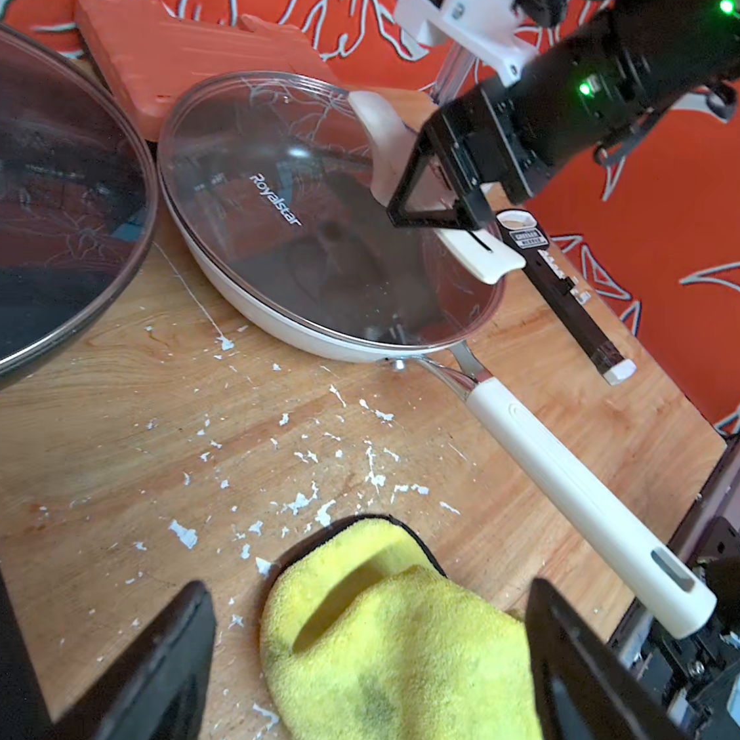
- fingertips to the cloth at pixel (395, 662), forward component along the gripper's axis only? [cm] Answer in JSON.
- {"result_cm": 9.1}
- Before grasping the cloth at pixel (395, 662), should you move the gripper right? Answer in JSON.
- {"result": true}
